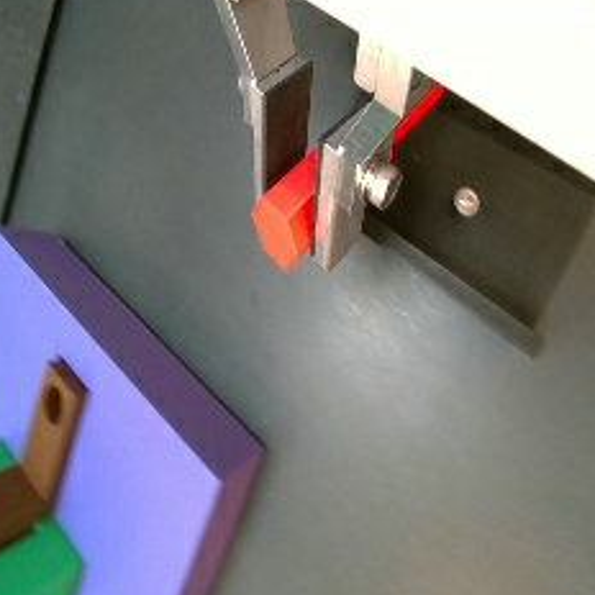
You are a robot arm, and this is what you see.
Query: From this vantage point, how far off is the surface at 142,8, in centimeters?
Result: 29.2 centimeters
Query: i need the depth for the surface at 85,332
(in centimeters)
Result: 24.3 centimeters
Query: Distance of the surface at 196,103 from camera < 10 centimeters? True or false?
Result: false
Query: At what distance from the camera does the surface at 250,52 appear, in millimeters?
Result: 126 millimeters
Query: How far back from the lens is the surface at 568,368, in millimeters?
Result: 191 millimeters
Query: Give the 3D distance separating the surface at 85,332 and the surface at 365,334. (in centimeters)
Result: 17.0 centimeters
